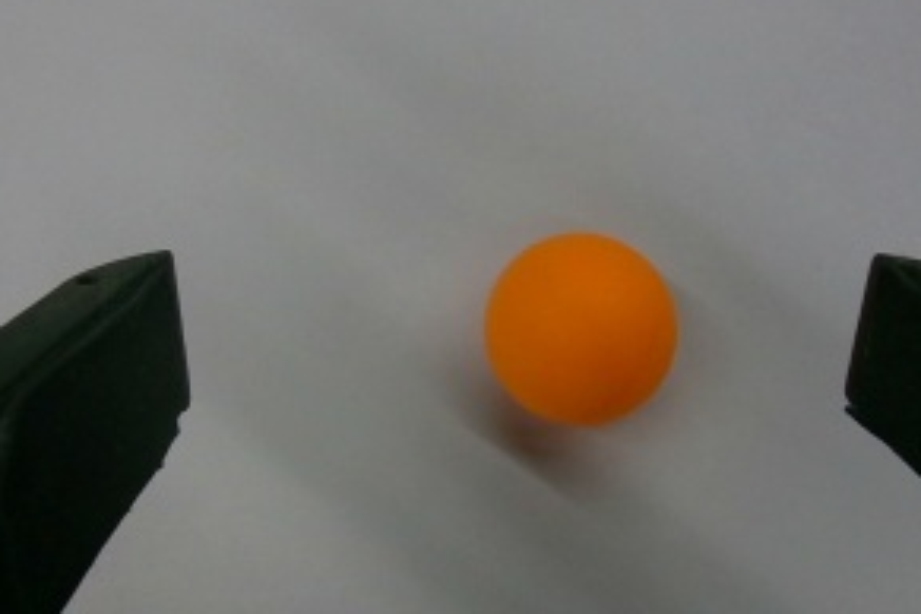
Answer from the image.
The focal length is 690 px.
The ball at (583, 327) width?
About 4.0 centimetres.
